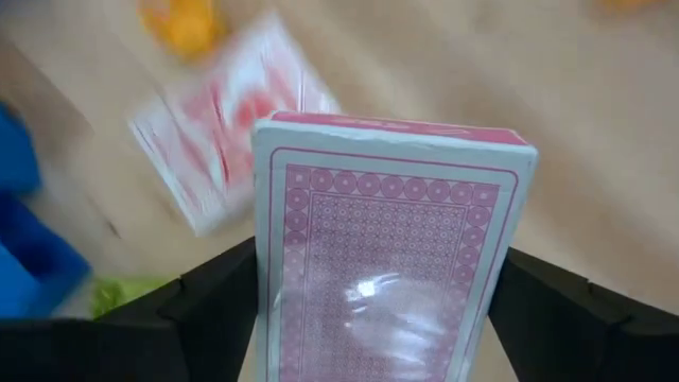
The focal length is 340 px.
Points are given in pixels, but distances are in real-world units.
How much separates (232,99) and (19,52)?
0.459 feet

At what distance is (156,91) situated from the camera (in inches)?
7.51

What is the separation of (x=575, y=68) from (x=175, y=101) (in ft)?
0.662

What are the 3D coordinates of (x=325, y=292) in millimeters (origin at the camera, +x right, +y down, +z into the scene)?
(-4, 27, 93)

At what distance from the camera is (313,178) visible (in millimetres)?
81

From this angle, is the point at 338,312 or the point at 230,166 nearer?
the point at 338,312

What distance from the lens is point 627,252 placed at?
6.75 inches

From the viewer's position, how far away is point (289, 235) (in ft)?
0.285

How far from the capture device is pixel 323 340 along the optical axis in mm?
98

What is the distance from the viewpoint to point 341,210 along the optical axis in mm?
84

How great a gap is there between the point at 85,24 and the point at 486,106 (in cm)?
22.6

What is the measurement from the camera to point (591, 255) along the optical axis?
6.81 inches

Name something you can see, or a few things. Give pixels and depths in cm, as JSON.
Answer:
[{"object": "pink-and-white card pack", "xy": [393, 265], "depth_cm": 8.9}]

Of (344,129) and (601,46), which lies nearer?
(344,129)

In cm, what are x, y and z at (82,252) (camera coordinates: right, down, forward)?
(-14.8, 3.4, 19.6)

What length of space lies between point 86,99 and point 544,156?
252 mm

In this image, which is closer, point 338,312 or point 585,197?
point 338,312

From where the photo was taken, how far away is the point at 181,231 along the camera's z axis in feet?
0.625
